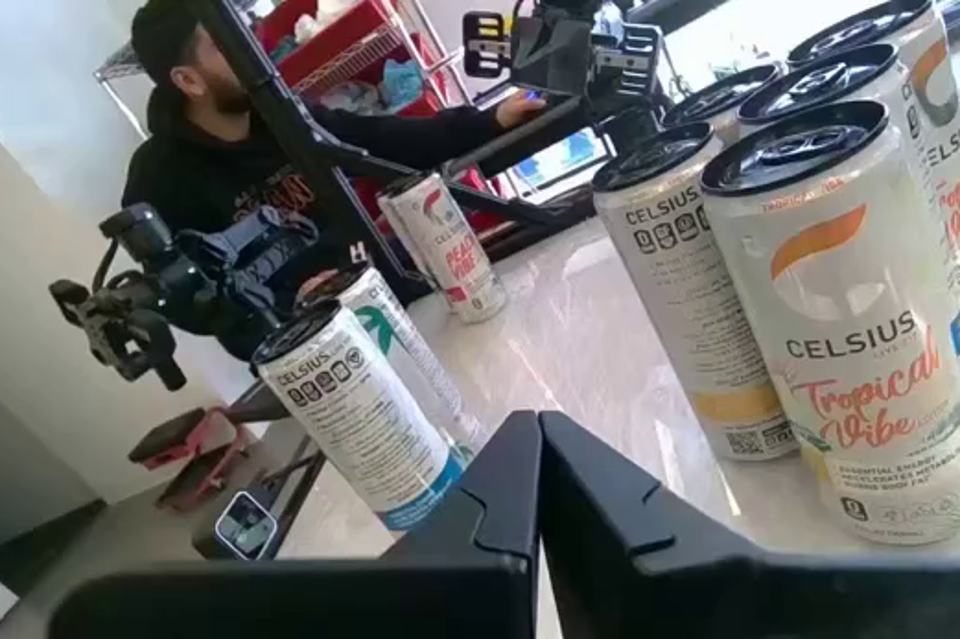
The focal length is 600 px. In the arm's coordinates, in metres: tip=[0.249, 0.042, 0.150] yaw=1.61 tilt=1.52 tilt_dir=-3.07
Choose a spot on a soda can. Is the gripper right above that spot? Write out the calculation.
Soda can: at (330, 376)
Where the gripper would land: below the image
Offset right in the image ≈ -0.118 m
Offset up in the image ≈ 0.175 m
Image right, in the arm's axes = (cos(yaw), sin(yaw)) = (cos(1.61), sin(1.61)) = (-0.039, 0.999)
Image up, in the arm's axes = (-sin(yaw), cos(yaw)) = (-0.999, -0.039)
Move = offset right × image right + offset up × image up = -0.118 × (-0.039, 0.999) + 0.175 × (-0.999, -0.039) = (-0.170, -0.125) m
Target = tip + move = (0.249, 0.042) + (-0.170, -0.125) = (0.079, -0.083) m
Distance to move = √((-0.170)² + (-0.125)²) = 0.211 m
Lined up (within 0.02 m)? 0.211 ≥ 0.02, so no
